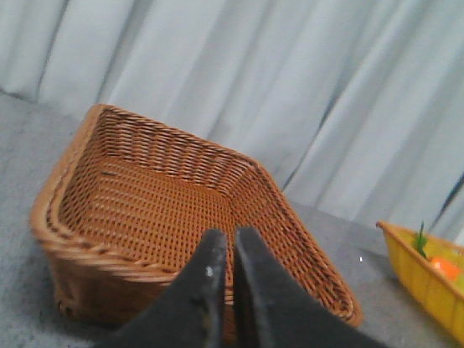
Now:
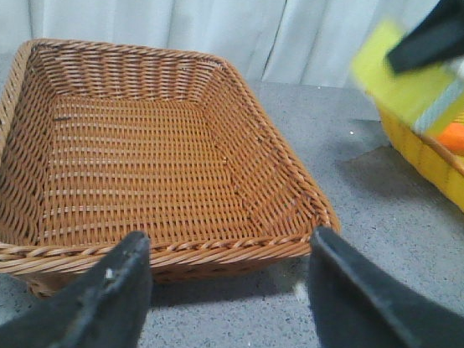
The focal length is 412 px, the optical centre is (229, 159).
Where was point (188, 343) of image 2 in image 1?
out of view
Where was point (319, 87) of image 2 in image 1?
[331, 215]
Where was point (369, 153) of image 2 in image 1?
[377, 281]
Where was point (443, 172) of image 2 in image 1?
[449, 306]
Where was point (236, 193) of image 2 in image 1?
hidden
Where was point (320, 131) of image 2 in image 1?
[331, 250]
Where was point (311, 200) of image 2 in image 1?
[335, 286]
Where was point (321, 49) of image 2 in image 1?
[338, 181]
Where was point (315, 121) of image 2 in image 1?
[327, 240]
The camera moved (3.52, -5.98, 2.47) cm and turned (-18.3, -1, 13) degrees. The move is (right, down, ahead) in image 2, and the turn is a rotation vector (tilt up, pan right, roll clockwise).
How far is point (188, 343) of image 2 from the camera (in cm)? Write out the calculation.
Same point in image 1: out of view, so can't triangulate
Depth ≈ 27.0 cm
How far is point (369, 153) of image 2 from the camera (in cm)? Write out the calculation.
Same point in image 1: (377, 281)
Lens distortion: small
Corrected for the turn = (377, 281) rotated by (18.3, 1, -13) degrees = (389, 111)
Parallax in y = 111 - 153 = -42 px
Pixels from centre = 111 - 159 = -48 px
Depth = (focal length * move down - pixels from centre * move ahead) / parallax = (412 * (-5.98) - (-48) * 2.47) / (-42) = (-2463.76 - (-118.56)) / (-42) = -2345.2 / (-42) = 55.8 cm
